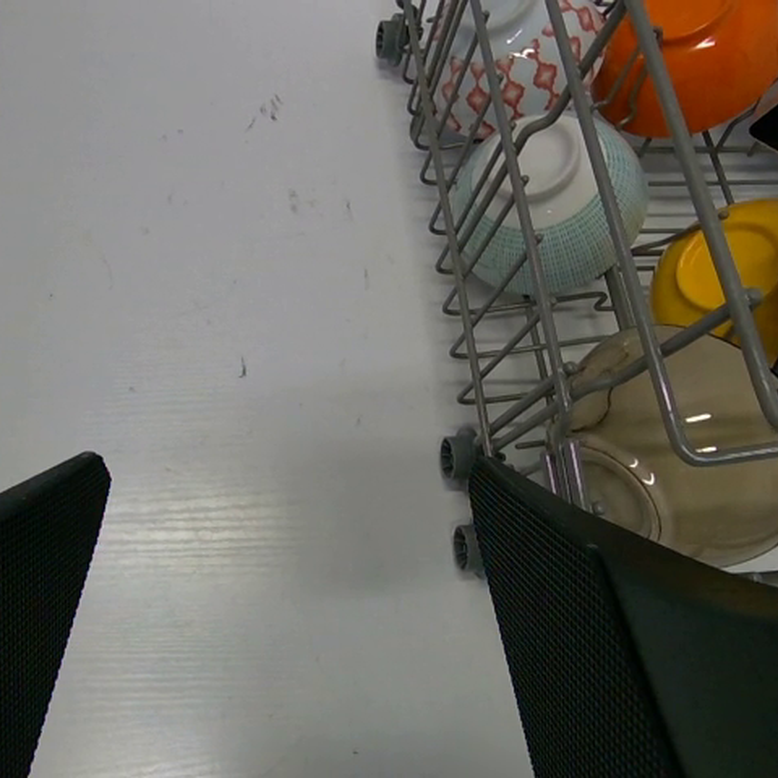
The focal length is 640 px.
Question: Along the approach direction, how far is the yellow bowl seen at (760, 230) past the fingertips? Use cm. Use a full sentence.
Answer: The along-axis distance from the fingertips to the yellow bowl seen at (760, 230) works out to 19.5 cm.

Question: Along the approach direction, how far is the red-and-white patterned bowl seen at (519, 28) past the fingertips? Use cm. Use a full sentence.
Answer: In the gripper's forward direction, the gap from the tips to the red-and-white patterned bowl seen at (519, 28) measures 31.6 cm.

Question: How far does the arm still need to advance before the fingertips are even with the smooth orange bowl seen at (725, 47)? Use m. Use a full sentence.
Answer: The forward offset of the smooth orange bowl seen at (725, 47) from the gripper's fingertips along the approach axis is 0.319 m.

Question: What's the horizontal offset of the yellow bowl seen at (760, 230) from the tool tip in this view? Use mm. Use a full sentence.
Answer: The side offset from the fingertips to the yellow bowl seen at (760, 230) works out to 238 mm to the right.

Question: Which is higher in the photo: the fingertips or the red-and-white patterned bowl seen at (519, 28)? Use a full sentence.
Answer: In the photo, the red-and-white patterned bowl seen at (519, 28) appears higher than the fingertips.

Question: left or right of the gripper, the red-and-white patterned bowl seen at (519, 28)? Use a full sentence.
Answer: The red-and-white patterned bowl seen at (519, 28) is positioned to the gripper's right.

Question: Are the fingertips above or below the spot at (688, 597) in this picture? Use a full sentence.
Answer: In the picture, the fingertips are above the spot at (688, 597).

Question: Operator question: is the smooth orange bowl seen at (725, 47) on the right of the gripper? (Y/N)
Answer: Y

